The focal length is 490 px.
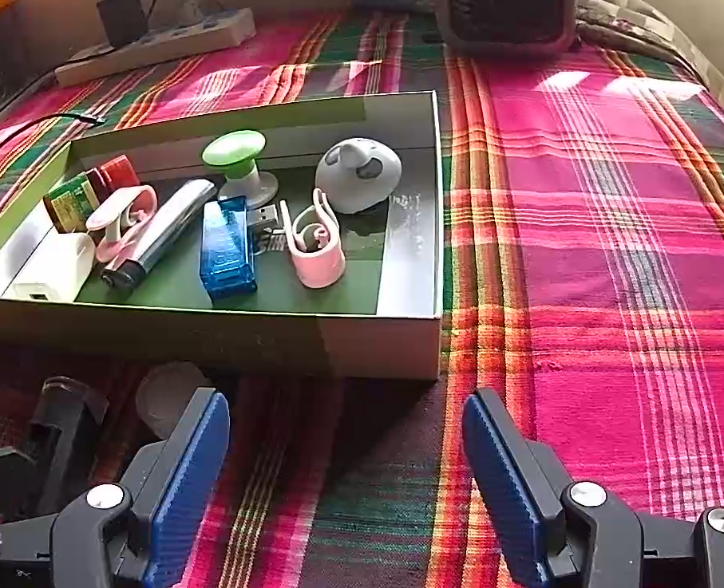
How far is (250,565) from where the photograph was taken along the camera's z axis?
0.430 feet

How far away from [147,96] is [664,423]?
1.456ft

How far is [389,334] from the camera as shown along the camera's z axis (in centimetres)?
15.2

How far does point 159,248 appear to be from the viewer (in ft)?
0.736

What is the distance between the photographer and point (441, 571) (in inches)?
4.90

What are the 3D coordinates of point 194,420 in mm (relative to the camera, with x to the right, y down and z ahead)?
(-36, 28, 100)

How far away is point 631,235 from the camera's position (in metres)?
0.205

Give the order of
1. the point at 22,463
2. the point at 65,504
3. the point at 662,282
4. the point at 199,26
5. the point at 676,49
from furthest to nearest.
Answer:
1. the point at 199,26
2. the point at 676,49
3. the point at 662,282
4. the point at 65,504
5. the point at 22,463

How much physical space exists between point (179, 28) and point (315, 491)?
20.99 inches

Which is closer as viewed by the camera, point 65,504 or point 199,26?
point 65,504

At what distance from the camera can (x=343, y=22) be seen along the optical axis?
476 mm

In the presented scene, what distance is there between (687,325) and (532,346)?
6.9cm

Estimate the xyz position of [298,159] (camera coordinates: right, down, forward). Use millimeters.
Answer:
(-35, -76, 268)

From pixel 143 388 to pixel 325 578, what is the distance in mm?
90

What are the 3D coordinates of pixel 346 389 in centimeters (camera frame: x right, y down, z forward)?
(-0.5, 3.4, 17.1)

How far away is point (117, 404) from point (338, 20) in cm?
46.8

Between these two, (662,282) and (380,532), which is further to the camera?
(662,282)

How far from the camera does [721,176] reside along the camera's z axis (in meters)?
0.230

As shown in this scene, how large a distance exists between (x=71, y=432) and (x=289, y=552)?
0.087 metres

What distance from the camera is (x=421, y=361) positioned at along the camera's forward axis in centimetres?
16.1

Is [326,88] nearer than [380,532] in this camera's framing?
No

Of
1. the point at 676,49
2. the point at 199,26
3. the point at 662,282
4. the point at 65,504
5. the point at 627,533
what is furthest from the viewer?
the point at 199,26

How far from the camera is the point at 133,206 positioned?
24.2cm
